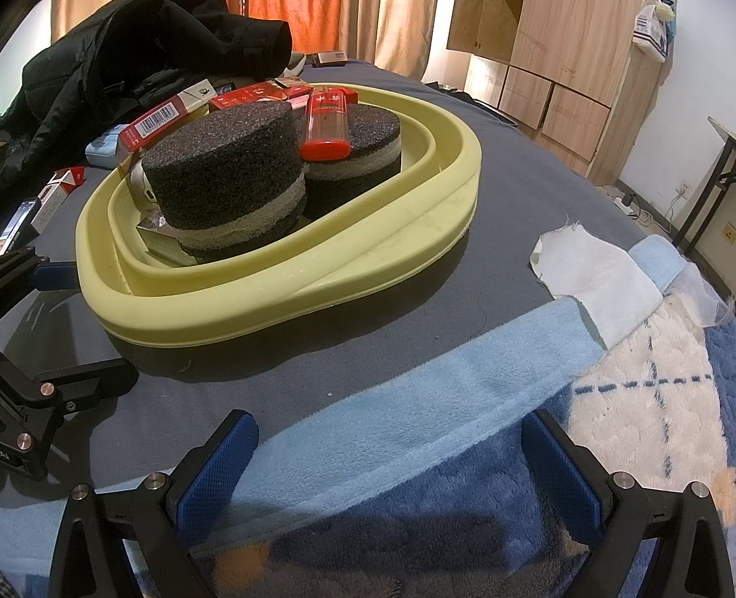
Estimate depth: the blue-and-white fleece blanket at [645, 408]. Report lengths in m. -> about 0.114 metres
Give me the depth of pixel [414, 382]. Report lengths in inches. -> about 5.2 inches
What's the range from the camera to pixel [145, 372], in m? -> about 0.144 metres
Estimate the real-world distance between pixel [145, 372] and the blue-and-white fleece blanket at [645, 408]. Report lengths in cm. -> about 26.3 centimetres
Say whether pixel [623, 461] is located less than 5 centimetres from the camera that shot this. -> no
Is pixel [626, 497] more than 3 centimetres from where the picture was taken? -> yes
